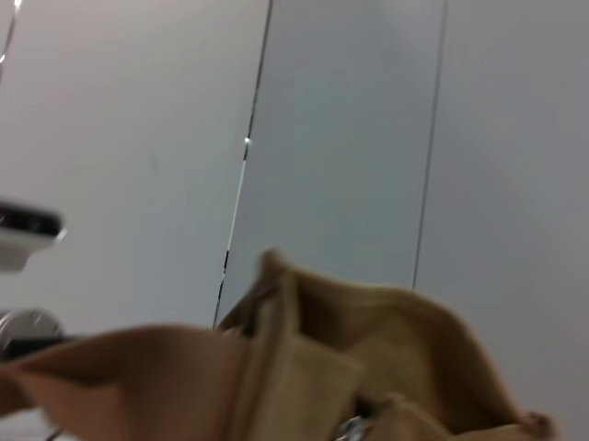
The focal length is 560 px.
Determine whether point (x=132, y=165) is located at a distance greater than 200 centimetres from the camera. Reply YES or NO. NO
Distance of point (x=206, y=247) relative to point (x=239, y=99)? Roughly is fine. 26 centimetres
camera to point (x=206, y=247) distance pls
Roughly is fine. 91 centimetres
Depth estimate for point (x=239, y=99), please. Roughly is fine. 96 centimetres
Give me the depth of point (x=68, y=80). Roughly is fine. 76 centimetres
